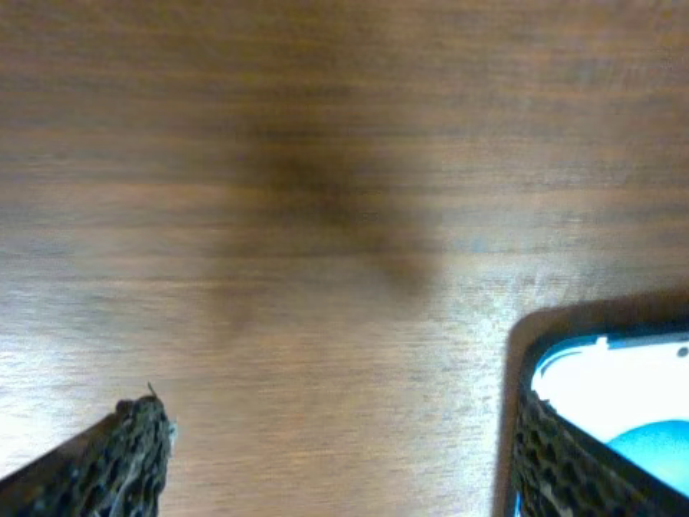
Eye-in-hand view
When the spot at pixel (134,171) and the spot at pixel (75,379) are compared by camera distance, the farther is the spot at pixel (75,379).
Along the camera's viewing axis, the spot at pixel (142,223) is 0.107 m out.
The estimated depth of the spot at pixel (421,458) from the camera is 0.145 m.
